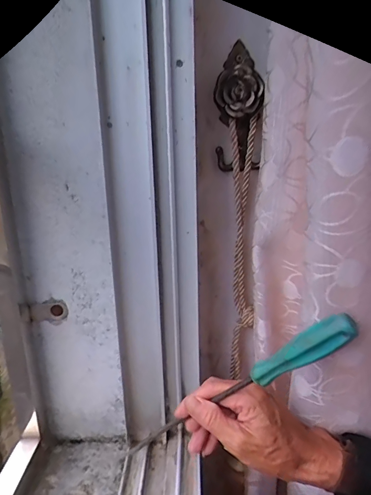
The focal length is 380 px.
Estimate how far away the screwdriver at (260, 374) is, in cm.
35.3
